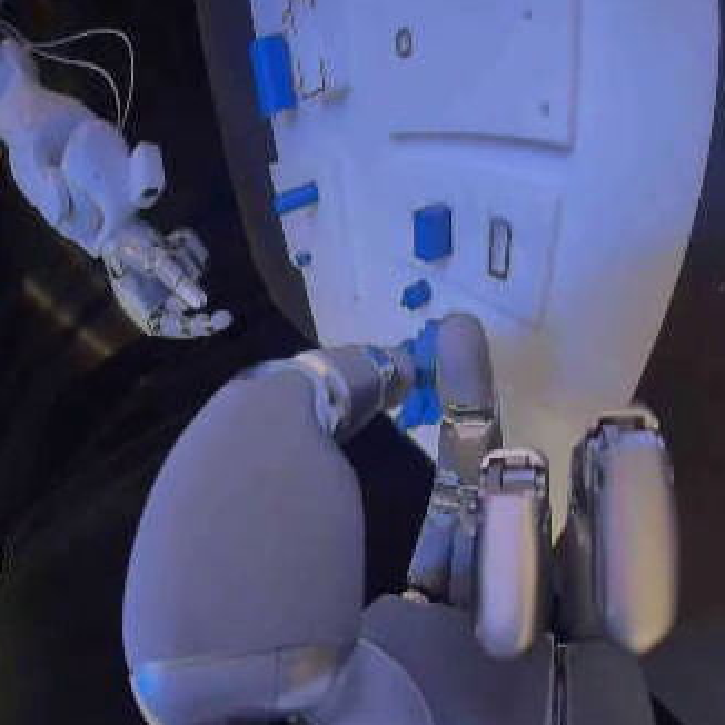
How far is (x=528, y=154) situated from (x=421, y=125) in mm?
60

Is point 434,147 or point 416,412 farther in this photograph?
point 416,412

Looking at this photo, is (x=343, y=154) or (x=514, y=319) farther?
(x=343, y=154)

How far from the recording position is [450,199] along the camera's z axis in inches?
5.96

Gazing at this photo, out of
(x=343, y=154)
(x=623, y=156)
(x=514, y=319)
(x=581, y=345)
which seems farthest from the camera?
(x=343, y=154)

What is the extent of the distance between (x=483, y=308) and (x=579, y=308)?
5.6 cm

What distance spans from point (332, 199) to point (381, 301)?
0.081 meters

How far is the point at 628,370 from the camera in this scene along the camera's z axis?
4.06 inches

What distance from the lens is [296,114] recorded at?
242mm

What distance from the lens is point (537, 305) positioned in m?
0.134

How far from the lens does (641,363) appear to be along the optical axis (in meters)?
0.096

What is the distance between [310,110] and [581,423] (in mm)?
266

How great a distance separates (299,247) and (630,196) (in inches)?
12.29

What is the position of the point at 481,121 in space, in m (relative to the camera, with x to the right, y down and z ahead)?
(0.050, -0.089, 0.118)

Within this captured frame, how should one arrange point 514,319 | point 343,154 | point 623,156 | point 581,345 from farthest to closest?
point 343,154 → point 514,319 → point 581,345 → point 623,156

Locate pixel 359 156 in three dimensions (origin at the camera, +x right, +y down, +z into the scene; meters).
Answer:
(-0.004, -0.114, 0.198)

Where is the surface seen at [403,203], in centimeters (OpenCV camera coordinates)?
(2.4, -7.9, 18.1)

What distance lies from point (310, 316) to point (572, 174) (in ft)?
1.097

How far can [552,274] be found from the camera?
12.1cm

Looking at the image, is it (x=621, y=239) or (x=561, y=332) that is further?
(x=561, y=332)

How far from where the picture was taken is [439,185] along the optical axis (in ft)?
0.506

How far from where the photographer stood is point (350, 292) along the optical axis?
0.931 feet

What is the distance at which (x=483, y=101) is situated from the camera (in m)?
0.113
